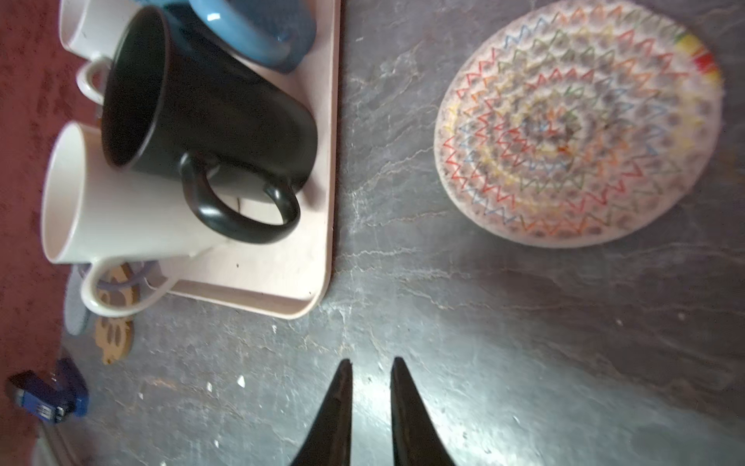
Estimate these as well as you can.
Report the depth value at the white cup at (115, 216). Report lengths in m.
about 0.149 m
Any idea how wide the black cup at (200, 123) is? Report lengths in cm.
about 6.8 cm
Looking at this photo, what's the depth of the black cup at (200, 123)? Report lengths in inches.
about 4.9 in
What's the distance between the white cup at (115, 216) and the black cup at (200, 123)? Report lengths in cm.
about 8.1 cm
